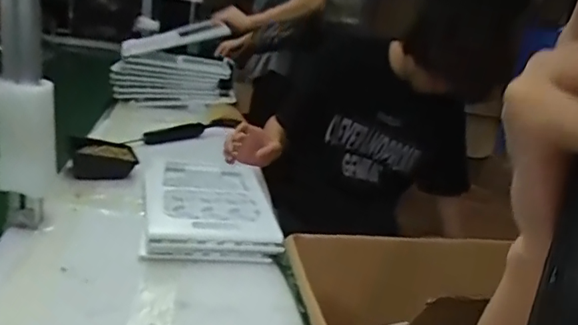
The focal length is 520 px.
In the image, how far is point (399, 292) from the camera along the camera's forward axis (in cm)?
114.4

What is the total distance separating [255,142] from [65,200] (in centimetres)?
47.6

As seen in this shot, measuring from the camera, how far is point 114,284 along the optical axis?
713 millimetres

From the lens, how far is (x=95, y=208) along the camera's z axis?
36.96 inches

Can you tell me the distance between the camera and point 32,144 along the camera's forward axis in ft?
2.583

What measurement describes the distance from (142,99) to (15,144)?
4.338 feet

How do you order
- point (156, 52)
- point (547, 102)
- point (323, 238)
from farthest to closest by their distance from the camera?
1. point (156, 52)
2. point (323, 238)
3. point (547, 102)

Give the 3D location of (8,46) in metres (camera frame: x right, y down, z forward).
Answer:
(-0.392, -0.163, 0.731)

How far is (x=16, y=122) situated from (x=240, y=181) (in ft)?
1.653

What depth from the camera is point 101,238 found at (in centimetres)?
81.9

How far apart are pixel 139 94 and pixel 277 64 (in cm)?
91.3

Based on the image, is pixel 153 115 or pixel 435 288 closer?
pixel 435 288

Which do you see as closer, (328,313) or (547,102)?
(547,102)

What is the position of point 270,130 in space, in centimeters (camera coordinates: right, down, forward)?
(-5.2, -9.2, 148.6)

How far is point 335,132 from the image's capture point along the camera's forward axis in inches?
64.94

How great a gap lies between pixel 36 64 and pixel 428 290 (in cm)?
89.5

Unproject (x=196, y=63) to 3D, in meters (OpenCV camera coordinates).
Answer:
(-0.393, -0.418, 2.212)

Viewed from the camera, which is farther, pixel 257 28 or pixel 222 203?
pixel 257 28

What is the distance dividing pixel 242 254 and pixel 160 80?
1427 millimetres

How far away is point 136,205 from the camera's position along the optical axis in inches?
37.90

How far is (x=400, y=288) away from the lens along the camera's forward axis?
1.145 metres

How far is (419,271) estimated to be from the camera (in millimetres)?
1132

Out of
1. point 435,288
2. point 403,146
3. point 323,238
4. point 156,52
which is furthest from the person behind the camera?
point 156,52
